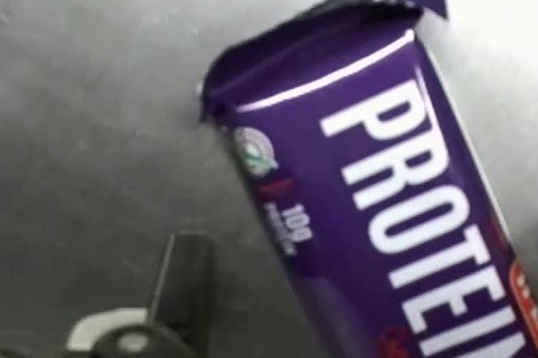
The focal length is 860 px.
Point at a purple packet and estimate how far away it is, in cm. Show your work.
Location: (329, 108)
Edge pixels: (291, 279), (497, 212)
Apparent span = √((497 - 291)² + (279 - 212)²) = 217 px
Physical span ≈ 3.8 cm
Depth = focal length × physical span / apparent span = 860 × 3.8 / 217 = 15.1 cm
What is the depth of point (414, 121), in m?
0.143
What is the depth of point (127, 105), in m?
0.161
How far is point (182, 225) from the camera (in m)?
0.165
